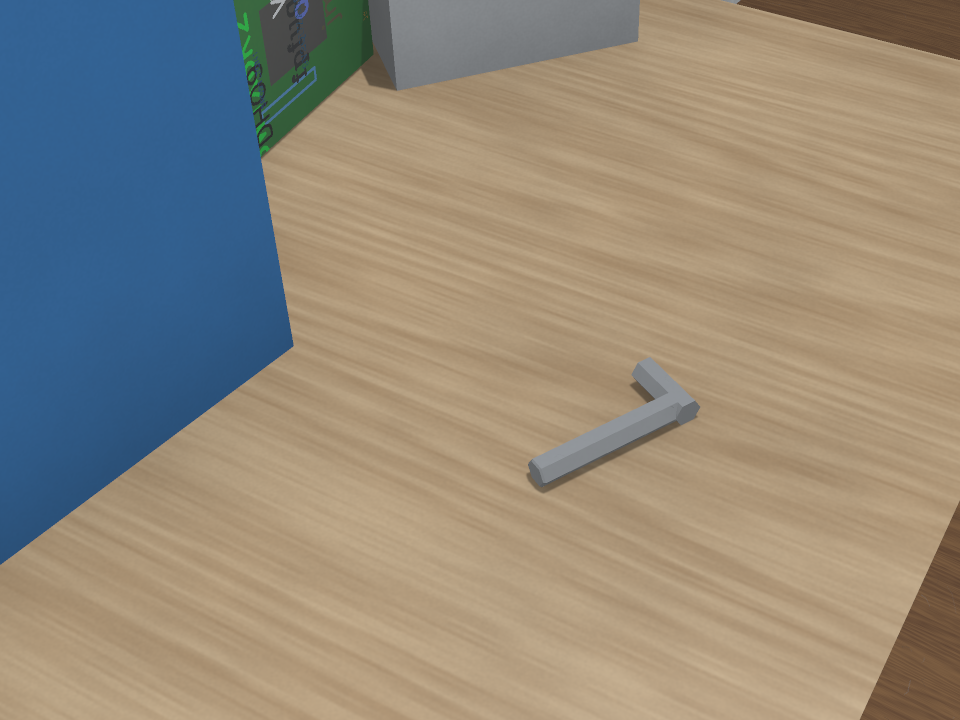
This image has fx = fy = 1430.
Question: How distant is point x=843, y=52 from the hex key seen at x=621, y=427? Report lengths in mm. No need to be exact.
Answer: ~155 millimetres

Question: How distant is point x=91, y=712 from point x=126, y=354? Report lengths in mm. No need to be exact.
Answer: ~65 millimetres

Question: How distant is point x=665, y=423 from point x=277, y=285? Report lengths in mm. No need to be exact.
Answer: ~83 millimetres

Question: How distant is point x=147, y=320 from point x=435, y=18? Report lengths in mm. No need to be exact.
Answer: ~135 millimetres

